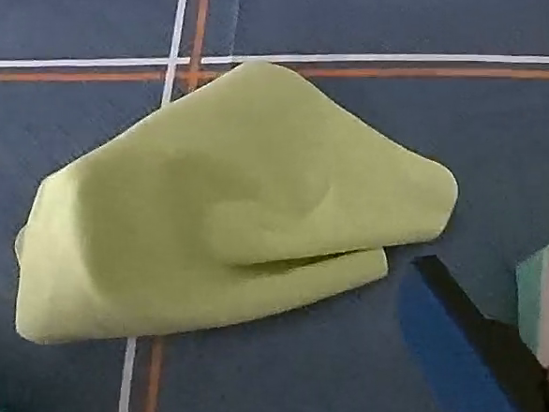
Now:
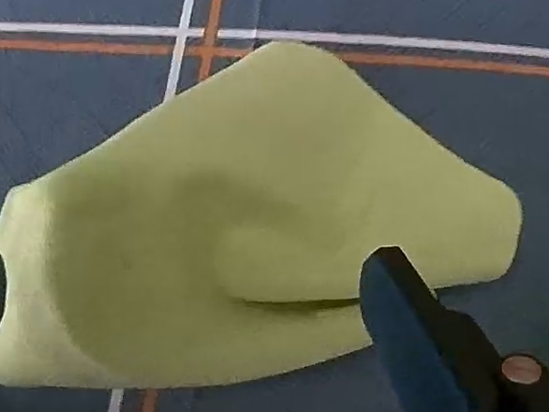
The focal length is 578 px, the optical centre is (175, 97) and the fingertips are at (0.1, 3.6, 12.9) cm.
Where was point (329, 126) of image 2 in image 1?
[292, 125]
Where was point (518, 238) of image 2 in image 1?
[454, 205]
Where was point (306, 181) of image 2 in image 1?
[276, 167]
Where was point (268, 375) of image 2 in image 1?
[254, 319]
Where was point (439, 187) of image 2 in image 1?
[386, 168]
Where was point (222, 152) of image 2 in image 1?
[206, 147]
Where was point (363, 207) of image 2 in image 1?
[323, 185]
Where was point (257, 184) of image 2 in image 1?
[236, 171]
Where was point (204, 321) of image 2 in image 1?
[198, 272]
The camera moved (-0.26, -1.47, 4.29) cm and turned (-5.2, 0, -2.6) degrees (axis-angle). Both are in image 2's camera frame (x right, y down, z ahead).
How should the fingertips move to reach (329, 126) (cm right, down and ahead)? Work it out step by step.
Same point in image 1: (292, 125)
Lens distortion: small
Without the rotation = (292, 125) rotated by (5.2, 0, 2.6) degrees = (292, 78)
Parallax in y = 78 - 126 = -48 px
Pixels from centre = 78 - 97 = -19 px
Depth = (focal length · move down - pixels from centre · move ahead) / parallax = (578 · (-1.47) - (-19) · 4.29) / (-48) = (-849.66 - (-81.51)) / (-48) = -768.15 / (-48) = 16.0 cm
Right of the camera = (x - centre x) · depth / focal length = (329 - 175) · 16.0 / 578 = 4.3 cm
Down from the camera = (y - centre y) · depth / focal length = (126 - 97) · 16.0 / 578 = 0.8 cm
Offset = (right, down, depth) - fingertips = (4.3, 0.8, 16.0) - (0.1, 3.6, 12.9) = (4.2, -2.8, 3.1) cm
Between the fingers? no
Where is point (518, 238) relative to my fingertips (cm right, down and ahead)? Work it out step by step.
Same point in image 1: (454, 205)
Lens distortion: too large to triangulate
Depth ≈ 14.5 cm
Right of the camera ≈ 10.1 cm
Down from the camera ≈ 4.2 cm
Offset = (right, down, depth) - fingertips = (10.1, 4.2, 14.5) - (0.1, 3.6, 12.9) = (10.0, 0.6, 1.6) cm
Between the fingers? no
